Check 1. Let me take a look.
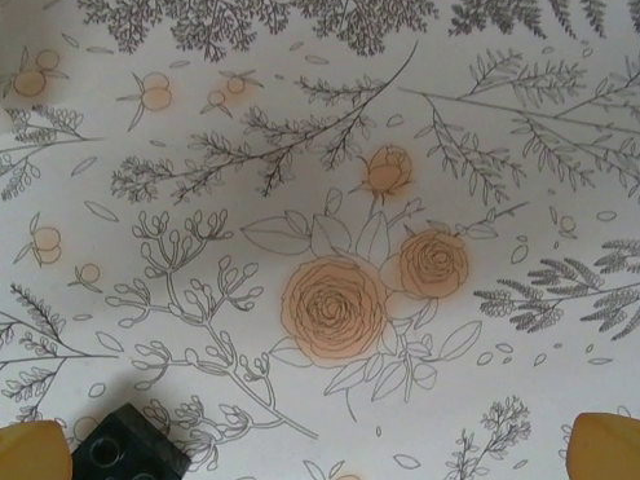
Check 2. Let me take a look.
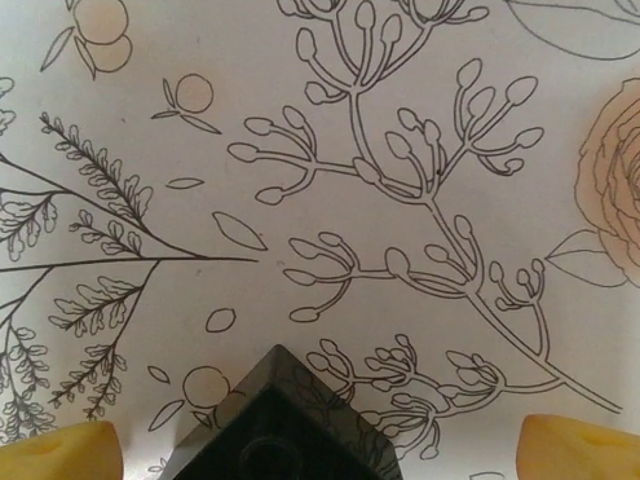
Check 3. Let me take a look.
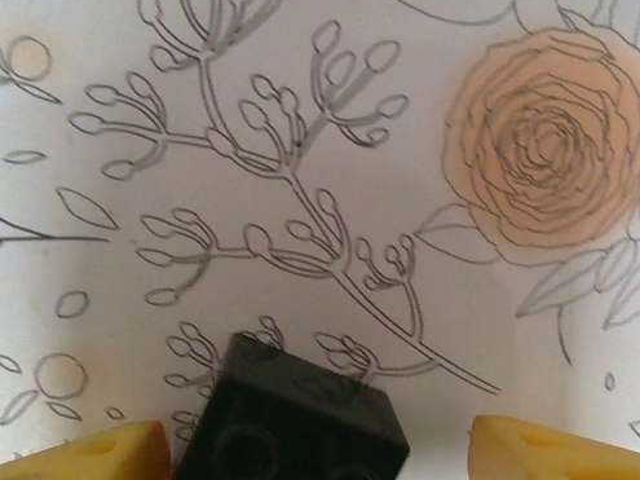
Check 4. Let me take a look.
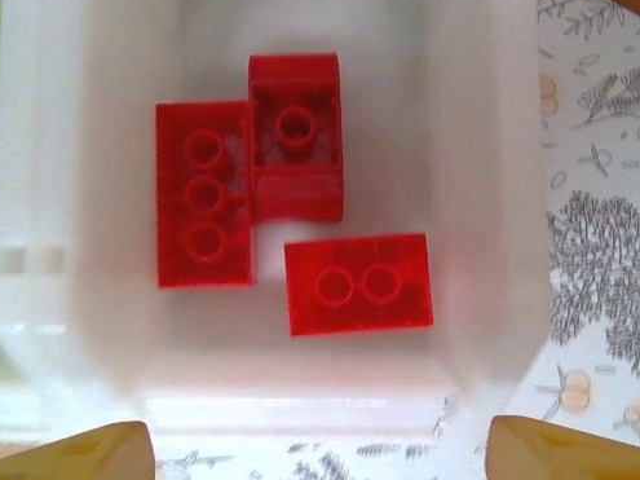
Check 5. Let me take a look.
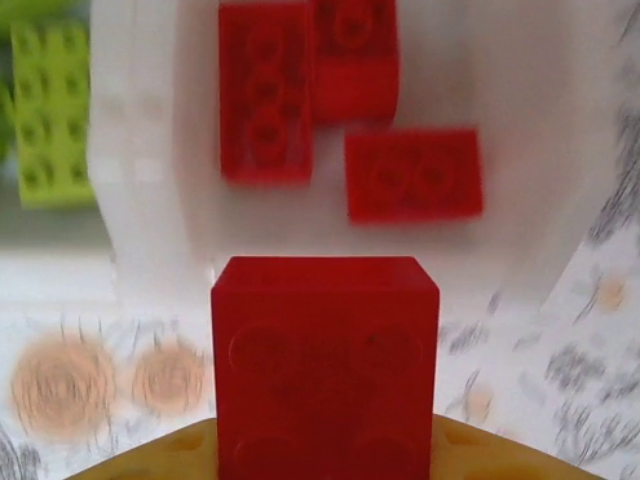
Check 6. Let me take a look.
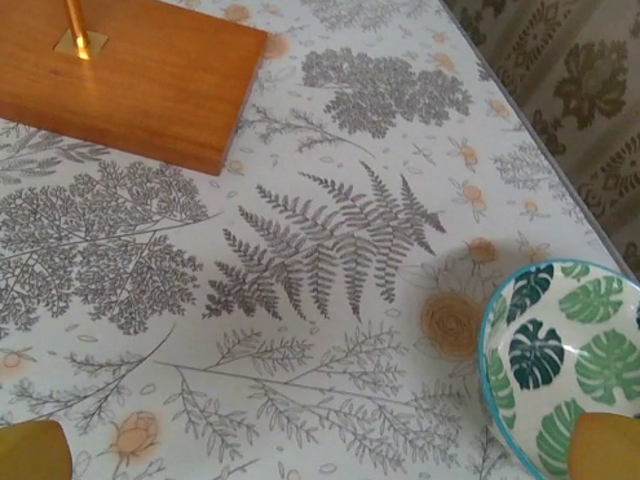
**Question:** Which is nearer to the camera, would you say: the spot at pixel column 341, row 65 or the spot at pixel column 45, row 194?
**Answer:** The spot at pixel column 45, row 194

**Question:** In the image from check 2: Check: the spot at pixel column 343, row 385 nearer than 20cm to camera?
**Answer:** Yes

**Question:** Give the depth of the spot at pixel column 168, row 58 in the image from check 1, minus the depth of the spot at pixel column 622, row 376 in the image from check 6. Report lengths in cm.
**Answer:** -6.7cm

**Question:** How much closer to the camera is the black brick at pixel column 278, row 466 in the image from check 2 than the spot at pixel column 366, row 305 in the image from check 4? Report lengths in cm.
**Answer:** 9.6cm

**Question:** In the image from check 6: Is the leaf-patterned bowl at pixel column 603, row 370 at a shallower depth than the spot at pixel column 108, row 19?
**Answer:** Yes

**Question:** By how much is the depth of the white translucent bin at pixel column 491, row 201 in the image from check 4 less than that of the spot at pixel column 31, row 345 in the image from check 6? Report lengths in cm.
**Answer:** 10.8cm

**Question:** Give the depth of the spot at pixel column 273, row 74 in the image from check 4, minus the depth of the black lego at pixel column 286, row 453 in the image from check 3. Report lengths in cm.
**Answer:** 10.3cm

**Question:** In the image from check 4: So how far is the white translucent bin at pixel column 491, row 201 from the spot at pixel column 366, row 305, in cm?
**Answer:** 6.2cm

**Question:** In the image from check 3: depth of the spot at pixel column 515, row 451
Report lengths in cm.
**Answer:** 7.6cm

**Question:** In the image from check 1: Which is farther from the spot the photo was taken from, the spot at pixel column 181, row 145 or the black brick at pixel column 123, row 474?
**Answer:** The spot at pixel column 181, row 145

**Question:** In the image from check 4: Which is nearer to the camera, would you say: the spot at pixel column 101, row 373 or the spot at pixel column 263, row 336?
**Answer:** The spot at pixel column 101, row 373

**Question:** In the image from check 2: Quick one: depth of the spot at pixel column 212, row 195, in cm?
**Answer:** 9.2cm

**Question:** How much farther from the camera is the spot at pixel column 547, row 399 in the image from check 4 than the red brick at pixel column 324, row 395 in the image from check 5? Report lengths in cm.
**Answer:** 12.3cm

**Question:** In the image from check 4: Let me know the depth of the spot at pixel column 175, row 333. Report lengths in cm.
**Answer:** 18.9cm

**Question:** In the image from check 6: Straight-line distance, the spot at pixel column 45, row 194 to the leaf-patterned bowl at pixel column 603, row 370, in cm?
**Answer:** 31.6cm

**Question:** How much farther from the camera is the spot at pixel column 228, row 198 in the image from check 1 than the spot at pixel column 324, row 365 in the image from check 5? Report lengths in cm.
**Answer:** 12.3cm

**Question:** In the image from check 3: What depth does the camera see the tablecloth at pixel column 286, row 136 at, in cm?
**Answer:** 8.6cm

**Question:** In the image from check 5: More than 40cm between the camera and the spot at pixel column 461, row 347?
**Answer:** No

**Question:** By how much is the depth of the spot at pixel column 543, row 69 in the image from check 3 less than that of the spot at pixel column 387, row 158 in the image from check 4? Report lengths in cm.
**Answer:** 10.9cm

